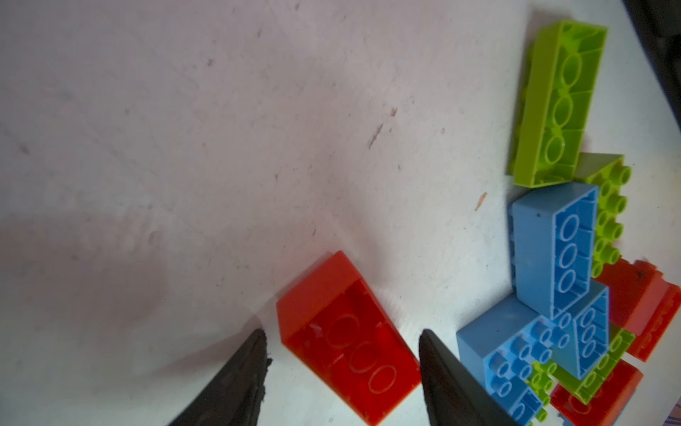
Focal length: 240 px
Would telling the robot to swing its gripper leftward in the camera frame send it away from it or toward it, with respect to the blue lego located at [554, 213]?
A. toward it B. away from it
B.
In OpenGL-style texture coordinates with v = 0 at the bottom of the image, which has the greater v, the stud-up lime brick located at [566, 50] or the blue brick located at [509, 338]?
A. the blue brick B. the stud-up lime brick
B.
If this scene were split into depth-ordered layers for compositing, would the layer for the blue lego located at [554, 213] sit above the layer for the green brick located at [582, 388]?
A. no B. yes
B.
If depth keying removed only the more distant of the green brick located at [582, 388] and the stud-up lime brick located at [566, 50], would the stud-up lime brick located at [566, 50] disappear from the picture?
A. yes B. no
B.
